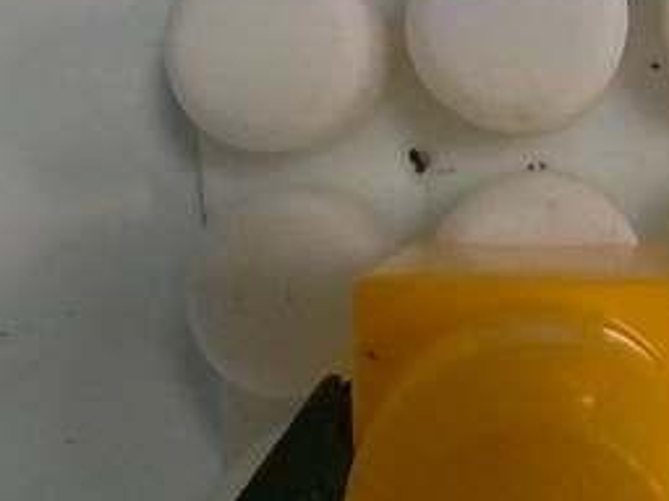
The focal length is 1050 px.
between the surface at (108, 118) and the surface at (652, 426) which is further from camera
The surface at (108, 118)
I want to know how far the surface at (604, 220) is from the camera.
~12.2 centimetres
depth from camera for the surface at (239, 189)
~14.9 centimetres
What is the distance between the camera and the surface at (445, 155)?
~14.0 centimetres
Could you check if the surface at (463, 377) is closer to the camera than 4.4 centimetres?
No
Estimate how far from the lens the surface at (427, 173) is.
~14.1 centimetres
